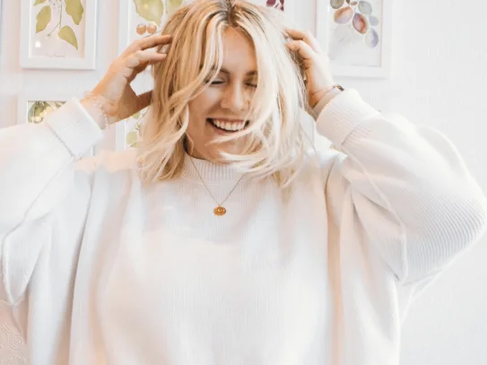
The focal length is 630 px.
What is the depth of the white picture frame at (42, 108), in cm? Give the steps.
Endpoints: (17, 107), (97, 147)
True span: about 24.6 cm
Span in the image = sqrt((97 - 17)^2 + (147 - 107)^2) = 89 px
Distance from the camera = focal length * true span / span in the image = 630 * 24.6 / 89 = 174.1 cm
